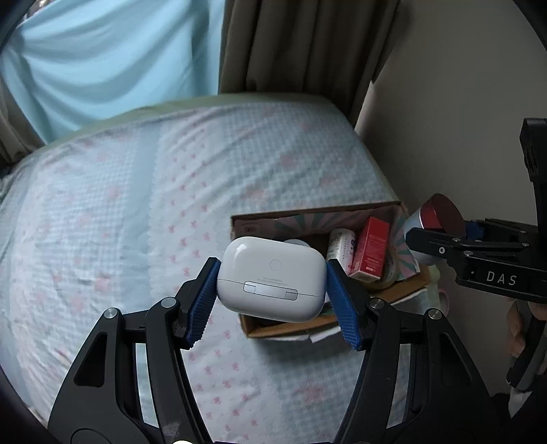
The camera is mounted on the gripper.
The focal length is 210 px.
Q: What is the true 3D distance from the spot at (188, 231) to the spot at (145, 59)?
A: 76.5 centimetres.
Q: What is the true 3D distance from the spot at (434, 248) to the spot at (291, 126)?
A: 52.4 centimetres.
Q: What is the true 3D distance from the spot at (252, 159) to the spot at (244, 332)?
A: 37.7 centimetres.
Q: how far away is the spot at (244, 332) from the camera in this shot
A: 22.7 centimetres.
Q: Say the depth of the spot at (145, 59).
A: 56.8 centimetres.
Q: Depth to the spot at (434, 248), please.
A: 11.7 centimetres.
